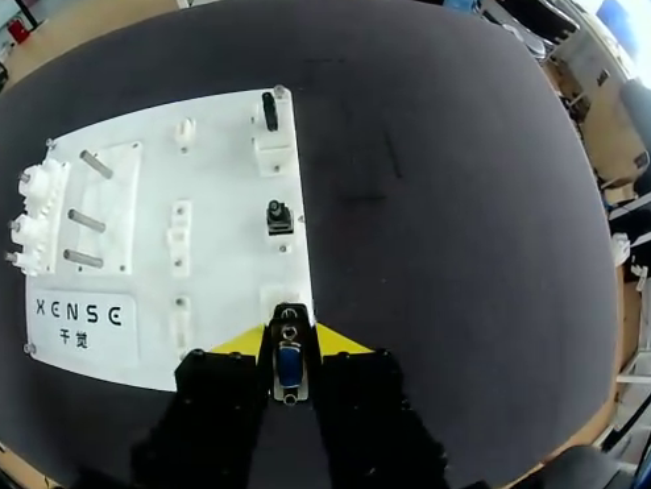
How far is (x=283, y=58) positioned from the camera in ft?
0.800

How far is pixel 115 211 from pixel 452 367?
308mm

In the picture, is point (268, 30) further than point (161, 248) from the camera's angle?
Yes

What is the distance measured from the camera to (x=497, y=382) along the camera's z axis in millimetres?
199

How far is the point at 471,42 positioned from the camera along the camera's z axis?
28.9cm

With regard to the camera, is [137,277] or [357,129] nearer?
[137,277]

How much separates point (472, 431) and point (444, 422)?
1.56 inches

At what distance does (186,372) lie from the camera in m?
0.070

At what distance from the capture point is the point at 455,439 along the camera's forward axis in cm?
18.5

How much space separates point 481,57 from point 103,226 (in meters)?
0.491

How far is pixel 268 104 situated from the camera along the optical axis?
0.164m

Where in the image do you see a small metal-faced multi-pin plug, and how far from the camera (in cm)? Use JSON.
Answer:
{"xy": [287, 363], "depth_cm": 9.6}

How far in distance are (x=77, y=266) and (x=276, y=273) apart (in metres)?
0.182

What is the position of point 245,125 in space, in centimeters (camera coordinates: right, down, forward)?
(-6.6, -10.0, 21.4)

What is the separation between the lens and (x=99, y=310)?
168 mm

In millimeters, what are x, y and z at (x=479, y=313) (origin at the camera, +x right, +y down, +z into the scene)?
(133, 60, 210)

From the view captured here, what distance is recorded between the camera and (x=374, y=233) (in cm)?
21.4

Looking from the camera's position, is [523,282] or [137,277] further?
[523,282]
